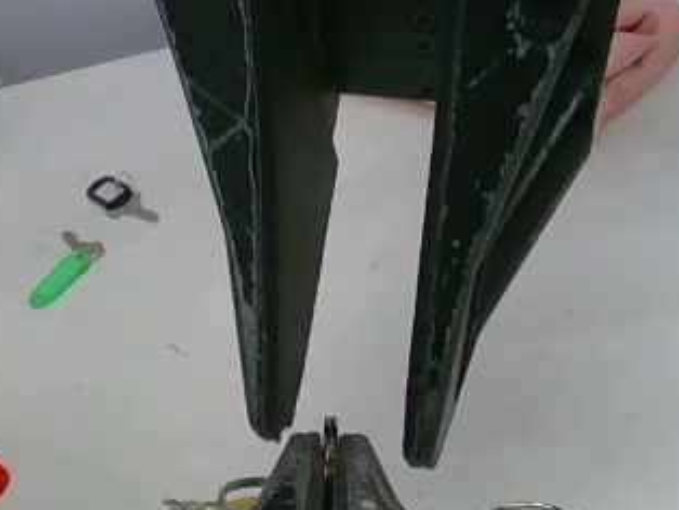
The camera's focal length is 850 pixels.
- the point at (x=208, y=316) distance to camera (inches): 18
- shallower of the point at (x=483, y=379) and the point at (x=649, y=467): point at (x=649, y=467)
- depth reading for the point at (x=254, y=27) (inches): 5
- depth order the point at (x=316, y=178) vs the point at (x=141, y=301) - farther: point at (x=141, y=301)
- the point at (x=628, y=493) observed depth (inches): 12
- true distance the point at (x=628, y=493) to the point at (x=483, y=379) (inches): 3
